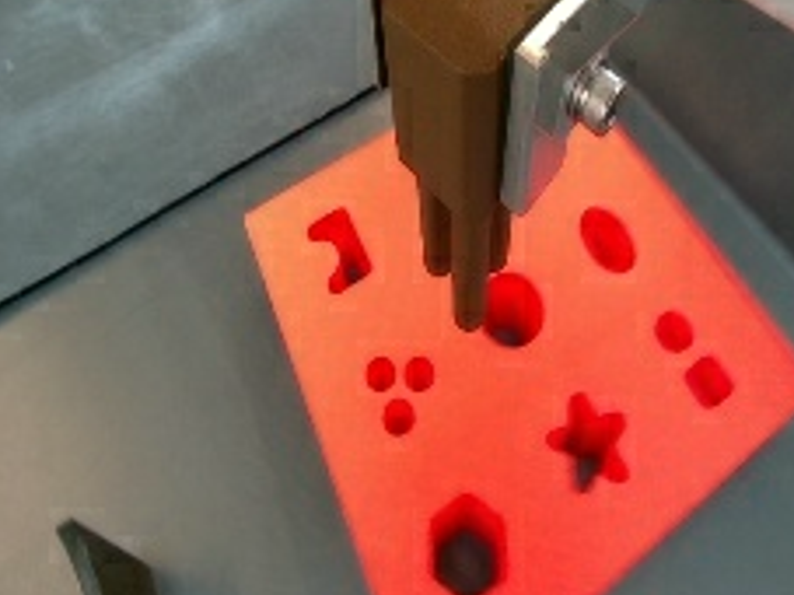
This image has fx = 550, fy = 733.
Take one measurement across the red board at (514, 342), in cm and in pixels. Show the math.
Physical span ≈ 22.7 cm
Opposite edges: (332, 482), (683, 215)
Span in pixels = √((683 - 332)² + (482 - 215)²) = 441 px
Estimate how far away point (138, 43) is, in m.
0.377
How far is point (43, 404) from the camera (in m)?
0.329
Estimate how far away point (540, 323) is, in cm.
30.1
